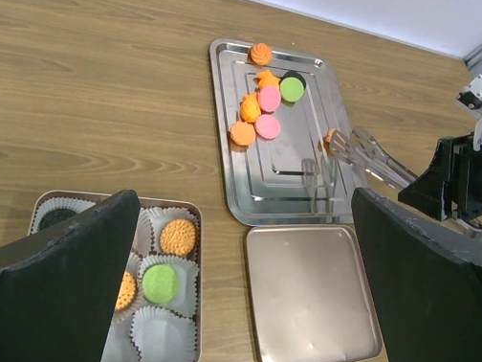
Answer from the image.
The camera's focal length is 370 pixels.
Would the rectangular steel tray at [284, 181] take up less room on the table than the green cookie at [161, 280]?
no
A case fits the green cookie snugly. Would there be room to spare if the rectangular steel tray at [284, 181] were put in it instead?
no
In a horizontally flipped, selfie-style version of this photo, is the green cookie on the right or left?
right
